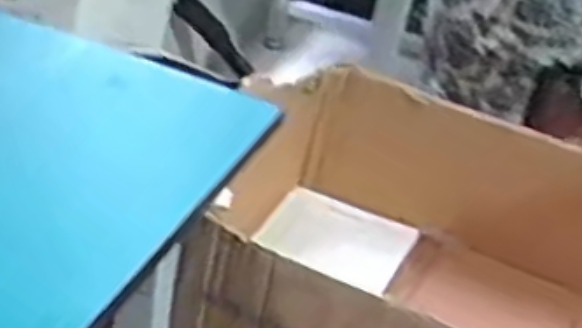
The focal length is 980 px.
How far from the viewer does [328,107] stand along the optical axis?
0.959 metres

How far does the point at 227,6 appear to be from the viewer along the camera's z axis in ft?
6.693

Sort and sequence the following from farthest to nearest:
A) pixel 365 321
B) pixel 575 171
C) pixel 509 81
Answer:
1. pixel 509 81
2. pixel 575 171
3. pixel 365 321

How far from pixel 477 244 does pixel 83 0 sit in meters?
0.567

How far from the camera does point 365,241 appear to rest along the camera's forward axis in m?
1.037

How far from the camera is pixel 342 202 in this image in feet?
3.501

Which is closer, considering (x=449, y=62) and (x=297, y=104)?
(x=297, y=104)

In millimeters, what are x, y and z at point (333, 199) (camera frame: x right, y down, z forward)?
(45, 38, 1066)

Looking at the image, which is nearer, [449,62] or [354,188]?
[354,188]

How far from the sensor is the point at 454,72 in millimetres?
1726

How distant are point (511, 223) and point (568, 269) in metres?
0.074

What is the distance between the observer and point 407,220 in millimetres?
1043

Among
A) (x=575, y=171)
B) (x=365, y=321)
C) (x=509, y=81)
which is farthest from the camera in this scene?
(x=509, y=81)

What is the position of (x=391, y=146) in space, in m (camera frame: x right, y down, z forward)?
(0.097, -0.017, 0.980)

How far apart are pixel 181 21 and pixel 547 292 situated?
1.061 m

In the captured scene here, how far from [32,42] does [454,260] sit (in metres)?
0.483

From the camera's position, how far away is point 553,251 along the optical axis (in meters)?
1.005

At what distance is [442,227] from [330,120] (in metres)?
0.173

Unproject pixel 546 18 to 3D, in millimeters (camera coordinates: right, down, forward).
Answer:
(386, -221, 1575)

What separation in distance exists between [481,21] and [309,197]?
65.3cm

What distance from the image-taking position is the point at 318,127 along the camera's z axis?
965 millimetres

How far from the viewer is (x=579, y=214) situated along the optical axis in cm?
97.2

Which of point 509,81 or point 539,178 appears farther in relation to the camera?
point 509,81
